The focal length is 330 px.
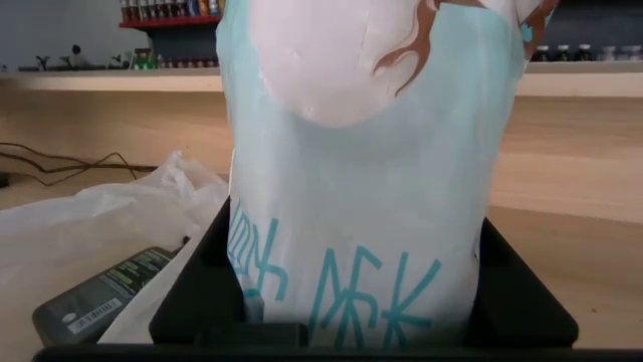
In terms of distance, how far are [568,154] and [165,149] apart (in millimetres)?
631

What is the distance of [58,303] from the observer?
0.264 m

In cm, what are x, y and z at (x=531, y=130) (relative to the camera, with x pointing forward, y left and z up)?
(38.8, -25.3, 6.0)

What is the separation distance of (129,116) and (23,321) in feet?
1.492

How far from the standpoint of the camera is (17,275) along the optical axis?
0.821ft

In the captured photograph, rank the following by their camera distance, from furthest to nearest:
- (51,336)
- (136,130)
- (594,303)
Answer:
1. (136,130)
2. (594,303)
3. (51,336)

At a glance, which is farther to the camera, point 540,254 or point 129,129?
point 129,129

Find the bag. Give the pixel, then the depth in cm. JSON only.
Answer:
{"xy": [89, 241], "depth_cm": 30.0}

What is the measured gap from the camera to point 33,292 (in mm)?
256

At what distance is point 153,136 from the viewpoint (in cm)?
62.0

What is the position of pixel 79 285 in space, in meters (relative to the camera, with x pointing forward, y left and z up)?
(0.282, 0.205, -0.089)

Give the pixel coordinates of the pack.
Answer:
(367, 171)

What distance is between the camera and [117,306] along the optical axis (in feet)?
0.870

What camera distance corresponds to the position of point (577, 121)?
36.8cm

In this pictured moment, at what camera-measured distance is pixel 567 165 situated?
391 mm

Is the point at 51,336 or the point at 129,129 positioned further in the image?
the point at 129,129

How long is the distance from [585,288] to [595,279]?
0.023 meters

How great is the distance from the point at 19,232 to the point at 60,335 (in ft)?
0.294

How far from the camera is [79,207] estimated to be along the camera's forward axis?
0.307 metres
